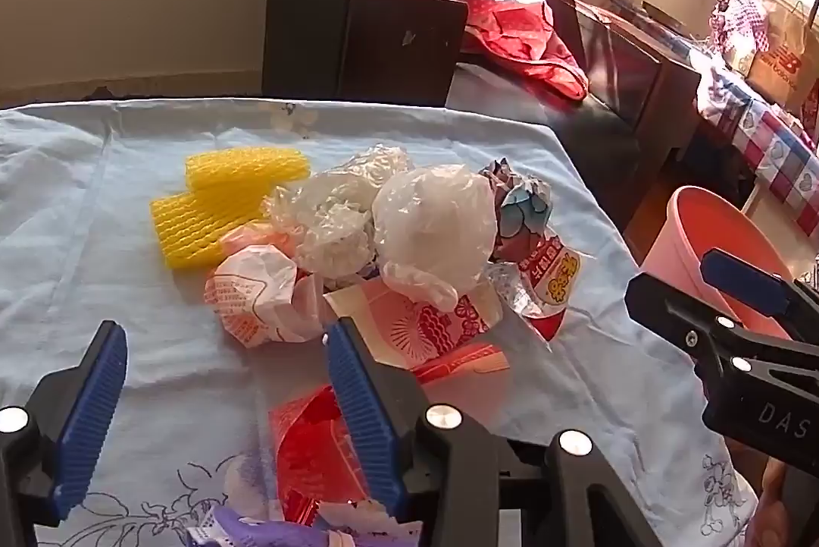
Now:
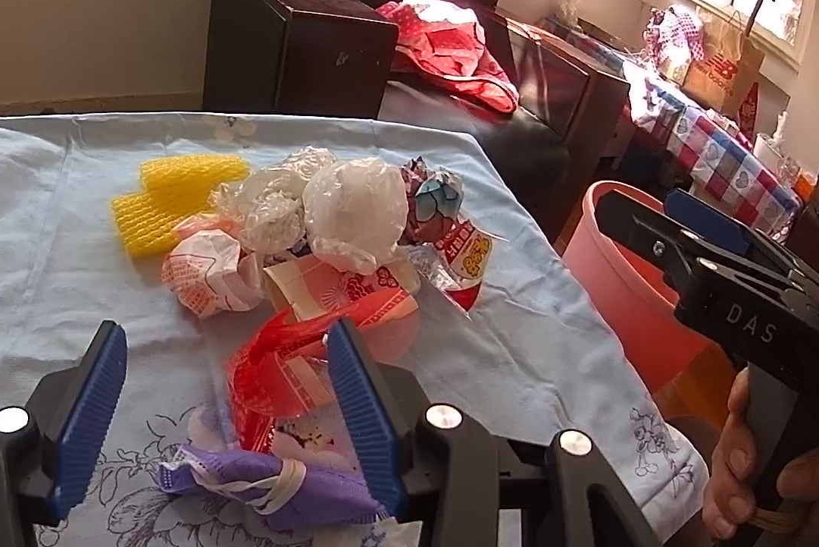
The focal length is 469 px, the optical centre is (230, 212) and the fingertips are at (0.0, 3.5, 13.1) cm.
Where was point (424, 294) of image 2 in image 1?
[504, 323]
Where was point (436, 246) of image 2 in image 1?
[520, 266]
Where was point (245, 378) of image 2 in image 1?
[294, 439]
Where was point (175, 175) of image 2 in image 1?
[224, 173]
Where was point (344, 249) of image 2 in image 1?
[421, 280]
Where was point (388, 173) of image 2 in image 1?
[475, 186]
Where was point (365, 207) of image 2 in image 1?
[449, 228]
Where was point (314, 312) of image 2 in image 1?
[380, 350]
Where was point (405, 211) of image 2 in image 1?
[494, 232]
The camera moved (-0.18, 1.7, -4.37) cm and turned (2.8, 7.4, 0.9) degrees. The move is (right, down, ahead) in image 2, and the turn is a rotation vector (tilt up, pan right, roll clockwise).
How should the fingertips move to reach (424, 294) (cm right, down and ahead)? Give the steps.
Match in image 1: (504, 323)
Lens distortion: too large to triangulate
Estimated depth ≈ 30.2 cm
Right of the camera ≈ 13.5 cm
Down from the camera ≈ 5.7 cm
Offset = (right, down, depth) - fingertips = (13.5, 5.7, 30.2) - (0.0, 3.5, 13.1) = (13.5, 2.2, 17.1) cm
Would closing now pinch that exact spot? no
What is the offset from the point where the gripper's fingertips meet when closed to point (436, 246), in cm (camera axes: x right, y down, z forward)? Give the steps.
Match in image 1: (520, 266)
Lens distortion: too large to triangulate
Estimated depth ≈ 28.4 cm
Right of the camera ≈ 13.5 cm
Down from the camera ≈ 2.2 cm
Offset = (right, down, depth) - fingertips = (13.5, 2.2, 28.4) - (0.0, 3.5, 13.1) = (13.5, -1.3, 15.3) cm
Would closing now pinch that exact spot? no
